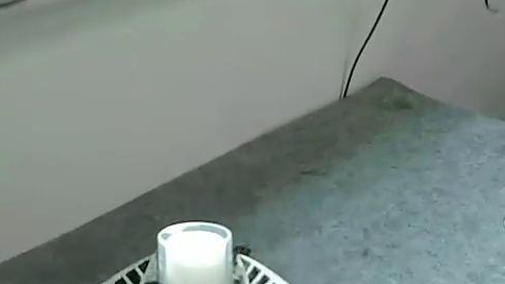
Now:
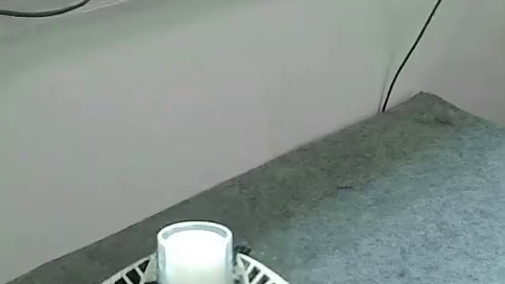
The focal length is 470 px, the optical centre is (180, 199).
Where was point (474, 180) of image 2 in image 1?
[432, 159]
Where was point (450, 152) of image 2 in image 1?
[409, 134]
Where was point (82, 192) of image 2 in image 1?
[46, 189]
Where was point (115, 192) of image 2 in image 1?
[79, 188]
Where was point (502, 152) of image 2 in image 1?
[459, 132]
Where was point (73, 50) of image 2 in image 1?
[26, 44]
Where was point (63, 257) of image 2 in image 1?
[29, 255]
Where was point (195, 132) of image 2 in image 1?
[158, 123]
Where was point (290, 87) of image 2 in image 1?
[251, 76]
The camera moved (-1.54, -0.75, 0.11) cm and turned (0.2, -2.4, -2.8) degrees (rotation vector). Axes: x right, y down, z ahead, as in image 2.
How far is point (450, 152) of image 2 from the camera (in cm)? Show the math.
Match in image 1: (409, 134)
Lens distortion: small
Corrected for the turn = (409, 134) rotated by (-0.2, 2.4, 2.8) degrees = (437, 146)
Shift in x = 437 - 450 = -13 px
Pixels from centre = 437 - 180 = 257 px
Depth = (focal length * move right - pixels from centre * move ahead) / shift = (470 * (-1.54) - 257 * 0.11) / (-13) = (-723.8 - 28.27) / (-13) = -752.07 / (-13) = 57.9 cm
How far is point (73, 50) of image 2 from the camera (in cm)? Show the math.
Match in image 1: (26, 44)
Lens distortion: small
Corrected for the turn = (26, 44) rotated by (-0.2, 2.4, 2.8) degrees = (55, 41)
Shift in x = 55 - 73 = -18 px
Pixels from centre = 55 - 180 = -125 px
Depth = (focal length * move right - pixels from centre * move ahead) / shift = (470 * (-1.54) - (-125) * 0.11) / (-18) = (-723.8 - (-13.75)) / (-18) = -710.05 / (-18) = 39.4 cm
